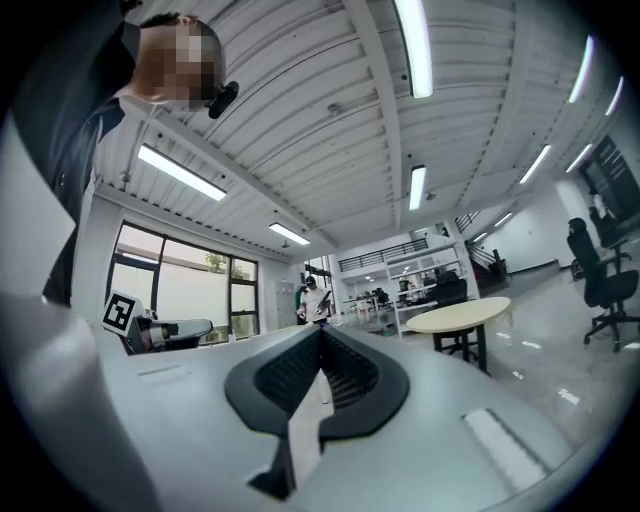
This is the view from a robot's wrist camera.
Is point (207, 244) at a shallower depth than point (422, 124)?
Nope

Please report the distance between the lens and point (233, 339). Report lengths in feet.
9.3 ft

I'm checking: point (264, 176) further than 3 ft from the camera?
Yep

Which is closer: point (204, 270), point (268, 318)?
Point (204, 270)

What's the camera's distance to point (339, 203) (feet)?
9.5 ft

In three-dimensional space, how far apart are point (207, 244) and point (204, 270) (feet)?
2.0 ft

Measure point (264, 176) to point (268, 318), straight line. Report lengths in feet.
11.3 ft

